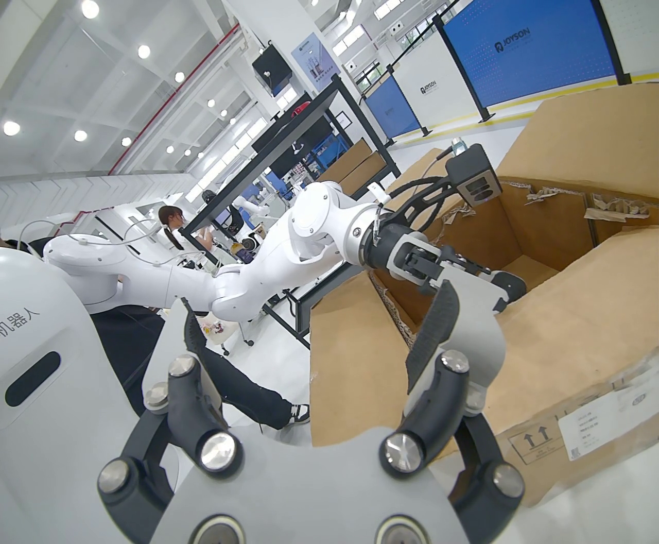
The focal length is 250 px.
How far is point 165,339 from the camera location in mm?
90

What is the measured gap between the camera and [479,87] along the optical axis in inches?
88.87

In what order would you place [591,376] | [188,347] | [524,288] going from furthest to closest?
[524,288], [591,376], [188,347]

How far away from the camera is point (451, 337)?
0.074 meters

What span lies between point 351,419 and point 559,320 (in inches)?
7.35

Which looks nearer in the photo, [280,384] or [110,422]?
[110,422]

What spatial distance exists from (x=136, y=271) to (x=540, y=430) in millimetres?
578

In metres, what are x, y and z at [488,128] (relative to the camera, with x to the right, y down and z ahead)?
(1.566, -1.393, 2.279)

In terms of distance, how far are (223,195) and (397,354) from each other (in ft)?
2.749

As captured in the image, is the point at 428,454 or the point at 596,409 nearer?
the point at 428,454

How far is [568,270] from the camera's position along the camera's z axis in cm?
21.1

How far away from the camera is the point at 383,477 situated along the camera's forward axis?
55 millimetres

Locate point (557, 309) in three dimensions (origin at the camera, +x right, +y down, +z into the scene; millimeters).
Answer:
(185, 28, 191)

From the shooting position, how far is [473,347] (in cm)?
7.4

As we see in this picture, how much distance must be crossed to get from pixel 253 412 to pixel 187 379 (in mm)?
1183

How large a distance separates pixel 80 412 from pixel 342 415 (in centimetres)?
30.8

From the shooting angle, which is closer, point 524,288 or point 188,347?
point 188,347

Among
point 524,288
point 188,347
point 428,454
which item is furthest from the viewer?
point 524,288

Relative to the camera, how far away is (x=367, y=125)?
813 mm

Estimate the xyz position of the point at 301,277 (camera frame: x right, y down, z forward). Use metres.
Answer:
(-0.037, 0.008, 0.399)

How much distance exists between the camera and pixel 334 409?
0.244 m

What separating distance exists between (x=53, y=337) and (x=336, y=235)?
34.1cm

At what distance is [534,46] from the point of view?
1.609m
